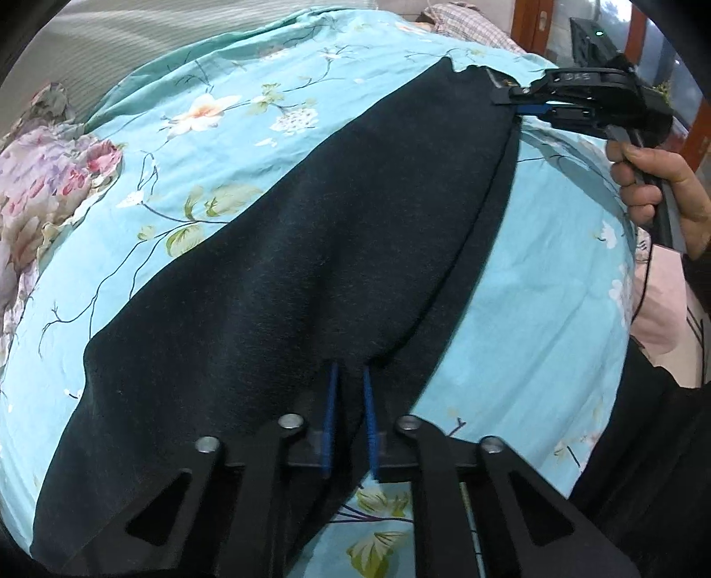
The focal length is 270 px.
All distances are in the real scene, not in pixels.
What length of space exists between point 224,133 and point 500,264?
11.47 inches

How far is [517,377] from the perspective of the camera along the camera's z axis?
0.386 ft

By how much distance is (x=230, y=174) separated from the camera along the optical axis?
0.633 feet

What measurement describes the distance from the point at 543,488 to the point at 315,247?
13.0 centimetres

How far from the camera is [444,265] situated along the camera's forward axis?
0.137m

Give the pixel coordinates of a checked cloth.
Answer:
(470, 22)

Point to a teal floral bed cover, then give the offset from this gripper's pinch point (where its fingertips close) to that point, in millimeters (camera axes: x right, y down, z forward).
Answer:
[213,146], offset (-138, -189, 93)

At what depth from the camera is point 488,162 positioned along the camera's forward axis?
0.165 meters

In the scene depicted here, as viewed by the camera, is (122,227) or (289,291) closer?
(289,291)

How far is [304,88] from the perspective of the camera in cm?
25.7

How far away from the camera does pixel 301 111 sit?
0.237 metres

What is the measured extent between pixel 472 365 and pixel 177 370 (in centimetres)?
14.5

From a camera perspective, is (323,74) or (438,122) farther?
(323,74)

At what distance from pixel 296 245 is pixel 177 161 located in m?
0.210

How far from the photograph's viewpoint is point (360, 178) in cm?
14.8

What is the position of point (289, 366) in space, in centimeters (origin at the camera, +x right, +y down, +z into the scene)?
(-2.6, 2.9, 11.3)

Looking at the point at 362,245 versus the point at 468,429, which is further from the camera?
the point at 362,245

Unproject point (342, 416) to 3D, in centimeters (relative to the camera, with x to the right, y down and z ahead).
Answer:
(-0.3, 5.0, 10.8)

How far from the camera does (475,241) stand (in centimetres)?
14.7
